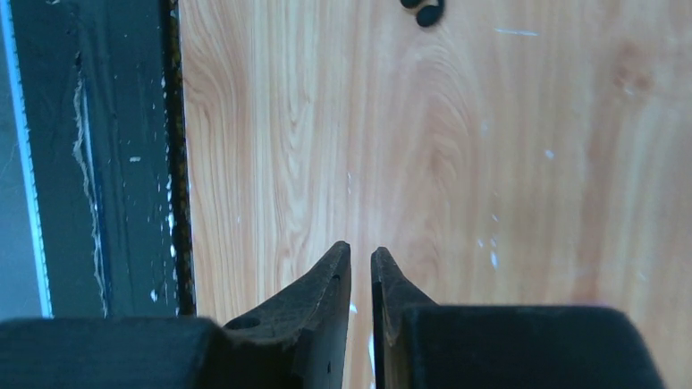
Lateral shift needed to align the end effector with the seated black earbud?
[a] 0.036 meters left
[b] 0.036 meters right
b
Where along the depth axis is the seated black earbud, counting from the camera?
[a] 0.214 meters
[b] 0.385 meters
a
